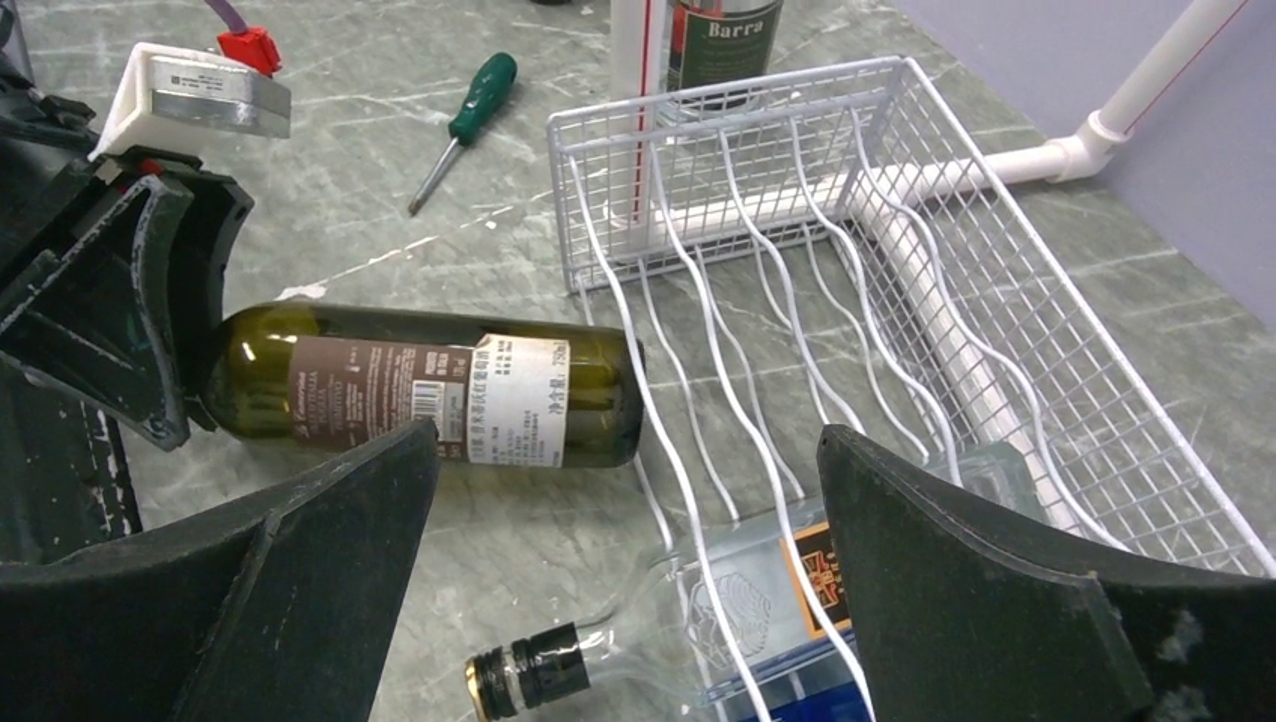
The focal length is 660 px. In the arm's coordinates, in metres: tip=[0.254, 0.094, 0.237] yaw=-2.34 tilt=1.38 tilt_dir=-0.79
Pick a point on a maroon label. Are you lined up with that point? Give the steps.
Maroon label: at (364, 384)
Going straight down, the gripper lands at: (614, 599)
Gap right in the image ≈ -0.118 m
Gap up in the image ≈ 0.078 m
Image right, in the arm's axes = (cos(yaw), sin(yaw)) = (cos(-2.34), sin(-2.34)) = (-0.696, -0.718)
Image up, in the arm's axes = (-sin(yaw), cos(yaw)) = (0.718, -0.696)
Move = gap right · image right + gap up · image up = -0.118 · (-0.696, -0.718) + 0.078 · (0.718, -0.696) = (0.138, 0.030) m
New position = tip + move = (0.254, 0.094) + (0.138, 0.030) = (0.392, 0.124) m
Length of the move = √(0.138² + 0.030²) = 0.141 m
Lined up (within 0.02 m)? 0.141 ≥ 0.02, so no
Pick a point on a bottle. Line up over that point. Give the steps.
Bottle: at (325, 375)
Going straight down, the gripper lands at: (614, 599)
Gap right in the image ≈ -0.135 m
Gap up in the image ≈ 0.081 m
Image right, in the arm's axes = (cos(yaw), sin(yaw)) = (cos(-2.34), sin(-2.34)) = (-0.696, -0.718)
Image up, in the arm's axes = (-sin(yaw), cos(yaw)) = (0.718, -0.696)
Move = gap right · image right + gap up · image up = -0.135 · (-0.696, -0.718) + 0.081 · (0.718, -0.696) = (0.152, 0.041) m
New position = tip + move = (0.254, 0.094) + (0.152, 0.041) = (0.406, 0.135) m
Length of the move = √(0.152² + 0.041²) = 0.157 m
Lined up to begin with (within 0.02 m)? 0.157 ≥ 0.02, so no
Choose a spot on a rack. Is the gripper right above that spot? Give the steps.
Rack: at (808, 196)
Going straight down, the gripper lands at: (614, 599)
Gap right in the image ≈ 0.102 m
Gap up in the image ≈ 0.201 m
Image right, in the arm's axes = (cos(yaw), sin(yaw)) = (cos(-2.34), sin(-2.34)) = (-0.696, -0.718)
Image up, in the arm's axes = (-sin(yaw), cos(yaw)) = (0.718, -0.696)
Move = gap right · image right + gap up · image up = 0.102 · (-0.696, -0.718) + 0.201 · (0.718, -0.696) = (0.073, -0.213) m
New position = tip + move = (0.254, 0.094) + (0.073, -0.213) = (0.327, -0.119) m
Length of the move = √(0.073² + (-0.213)²) = 0.225 m
Lined up (within 0.02 m)? 0.225 ≥ 0.02, so no
